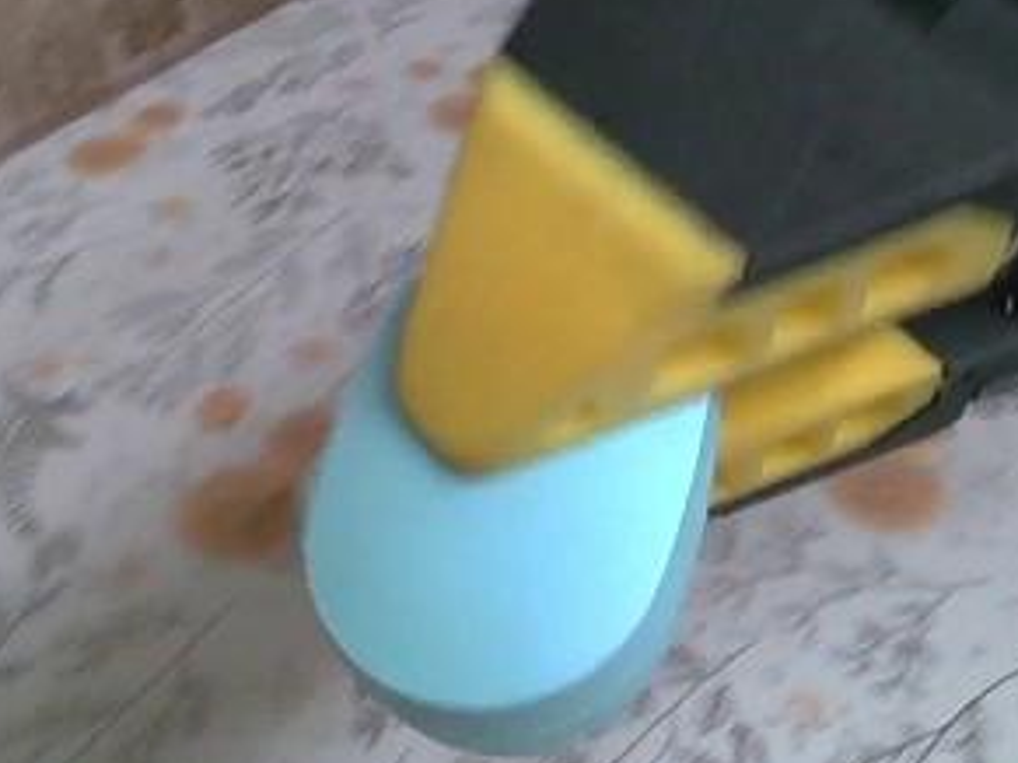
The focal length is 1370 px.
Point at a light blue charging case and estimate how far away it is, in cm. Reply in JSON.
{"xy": [502, 607], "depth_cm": 13.4}
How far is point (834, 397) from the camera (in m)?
0.167
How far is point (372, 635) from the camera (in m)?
0.136
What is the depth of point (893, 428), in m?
0.181
